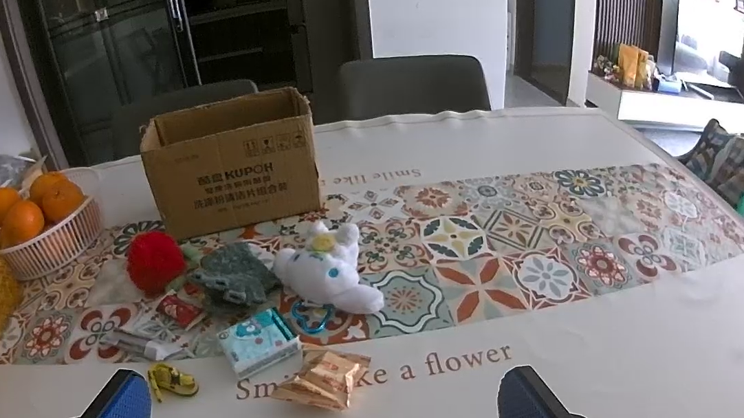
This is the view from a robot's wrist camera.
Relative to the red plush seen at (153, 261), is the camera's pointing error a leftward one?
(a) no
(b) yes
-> a
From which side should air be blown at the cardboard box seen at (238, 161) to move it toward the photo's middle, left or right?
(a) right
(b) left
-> b
